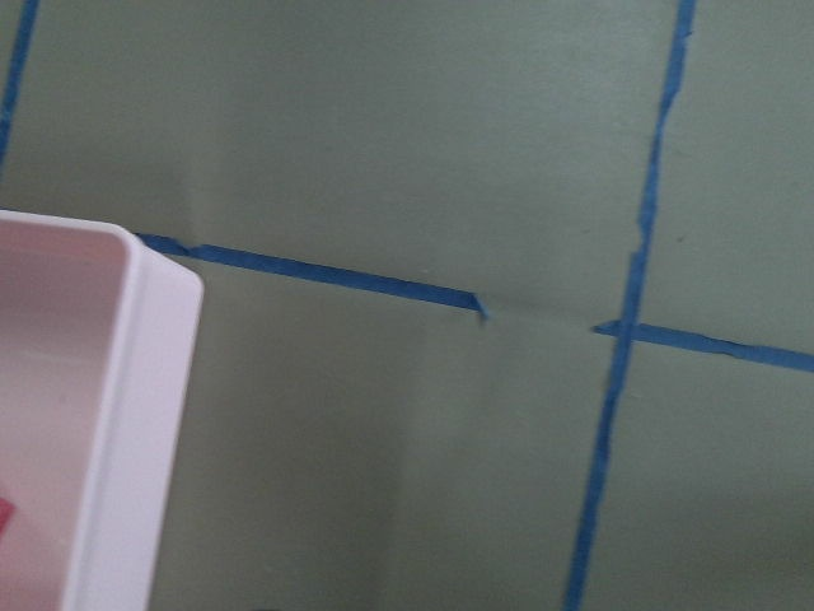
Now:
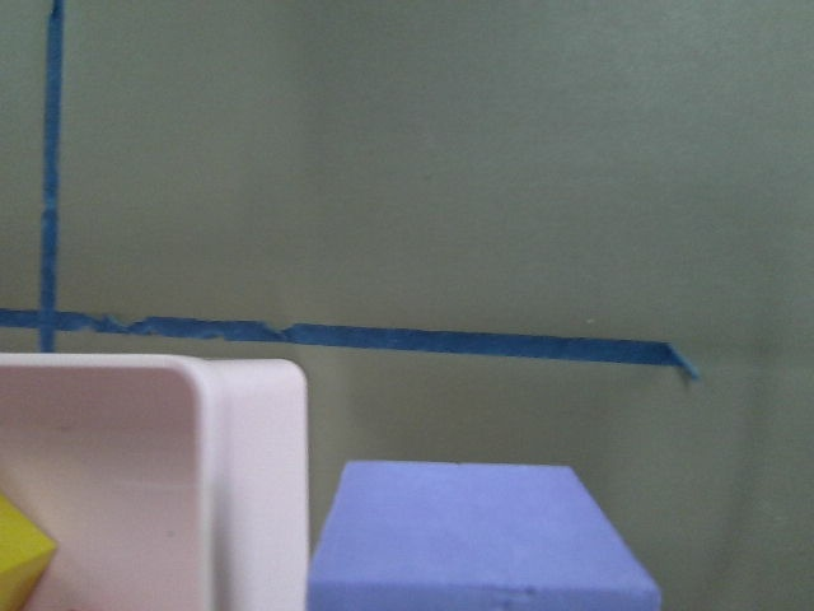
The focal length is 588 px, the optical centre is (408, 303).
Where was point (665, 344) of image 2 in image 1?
[473, 294]
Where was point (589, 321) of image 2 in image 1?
[423, 271]
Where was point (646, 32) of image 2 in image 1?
[492, 75]
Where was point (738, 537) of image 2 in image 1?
[502, 435]
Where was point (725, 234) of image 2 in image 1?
[523, 224]
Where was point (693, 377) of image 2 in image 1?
[487, 320]
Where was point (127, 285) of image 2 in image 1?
[64, 194]
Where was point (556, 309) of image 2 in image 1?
[402, 260]
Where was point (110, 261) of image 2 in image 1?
[51, 172]
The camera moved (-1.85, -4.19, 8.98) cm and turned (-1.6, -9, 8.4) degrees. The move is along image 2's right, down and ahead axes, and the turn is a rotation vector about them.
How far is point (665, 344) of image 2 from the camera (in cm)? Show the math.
Same point in image 1: (473, 294)
Lens distortion: small
Corrected for the turn = (473, 294) rotated by (1.6, 9, -8.4) degrees = (565, 260)
Shift in x = 565 - 665 = -100 px
Pixels from centre = 565 - 408 = 157 px
Depth = (focal length · move right - pixels from centre · move ahead) / shift = (588 · (-1.85) - 157 · 8.98) / (-100) = (-1087.8 - 1409.86) / (-100) = -2497.66 / (-100) = 25.0 cm
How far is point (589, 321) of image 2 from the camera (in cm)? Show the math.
Same point in image 1: (423, 271)
Lens distortion: small
Corrected for the turn = (423, 271) rotated by (1.6, 9, -8.4) degrees = (510, 245)
Shift in x = 510 - 589 = -79 px
Pixels from centre = 510 - 408 = 102 px
Depth = (focal length · move right - pixels from centre · move ahead) / shift = (588 · (-1.85) - 102 · 8.98) / (-79) = (-1087.8 - 915.96) / (-79) = -2003.76 / (-79) = 25.4 cm
